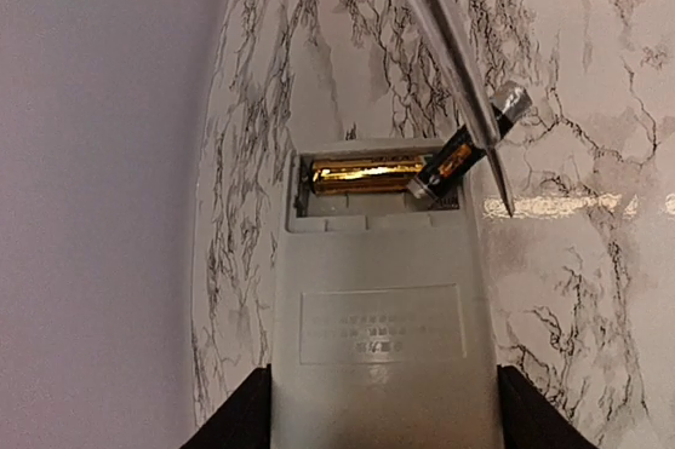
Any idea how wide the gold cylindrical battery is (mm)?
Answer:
11
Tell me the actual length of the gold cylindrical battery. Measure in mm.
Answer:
31
